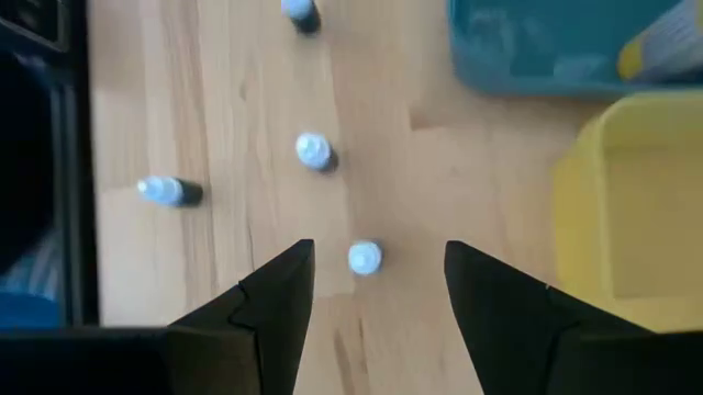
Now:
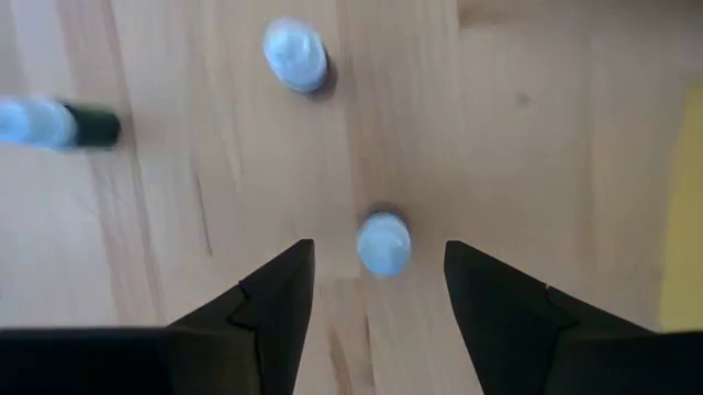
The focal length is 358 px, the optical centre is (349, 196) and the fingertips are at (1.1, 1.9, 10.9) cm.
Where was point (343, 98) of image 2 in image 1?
[342, 174]
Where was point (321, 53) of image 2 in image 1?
[327, 148]
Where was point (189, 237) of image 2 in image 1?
[241, 267]
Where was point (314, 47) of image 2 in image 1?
[323, 144]
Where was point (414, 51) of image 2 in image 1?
[385, 145]
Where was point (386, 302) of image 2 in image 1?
[374, 310]
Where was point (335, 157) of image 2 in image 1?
[337, 211]
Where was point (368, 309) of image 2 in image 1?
[362, 316]
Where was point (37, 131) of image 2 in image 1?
[166, 194]
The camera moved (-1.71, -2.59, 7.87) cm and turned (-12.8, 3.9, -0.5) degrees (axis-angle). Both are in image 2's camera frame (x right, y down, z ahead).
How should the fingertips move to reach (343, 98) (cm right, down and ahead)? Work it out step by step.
Same point in image 1: (342, 174)
Lens distortion: small
Without the rotation = (342, 174) rotated by (12.8, -3.9, 0.5) degrees = (317, 91)
Parallax in x = 317 - 343 = -26 px
Pixels from centre = 317 - 349 = -32 px
Depth = (focal length * move right - pixels from centre * move ahead) / parallax = (358 * (-1.71) - (-32) * 7.87) / (-26) = (-612.18 - (-251.84)) / (-26) = -360.34 / (-26) = 13.9 cm
Right of the camera = (x - centre x) * depth / focal length = (343 - 349) * 13.9 / 358 = -0.2 cm
Down from the camera = (y - centre y) * depth / focal length = (98 - 196) * 13.9 / 358 = -3.8 cm
From the fingertips = (right, down, depth) - fingertips = (-0.2, -3.8, 13.9) - (1.1, 1.9, 10.9) = (-1.3, -5.7, 3.0) cm
Between the fingers? no
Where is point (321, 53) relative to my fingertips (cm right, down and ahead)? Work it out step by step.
Same point in image 1: (327, 148)
Lens distortion: small
Without the rotation = (327, 148) rotated by (12.8, -3.9, 0.5) degrees = (301, 62)
Parallax in x = 301 - 321 = -20 px
Pixels from centre = 301 - 349 = -48 px
Depth = (focal length * move right - pixels from centre * move ahead) / parallax = (358 * (-1.71) - (-48) * 7.87) / (-20) = (-612.18 - (-377.76)) / (-20) = -234.42 / (-20) = 11.7 cm
Right of the camera = (x - centre x) * depth / focal length = (321 - 349) * 11.7 / 358 = -0.9 cm
Down from the camera = (y - centre y) * depth / focal length = (53 - 196) * 11.7 / 358 = -4.7 cm
From the fingertips = (right, down, depth) - fingertips = (-0.9, -4.7, 11.7) - (1.1, 1.9, 10.9) = (-2.0, -6.6, 0.8) cm
Between the fingers? no
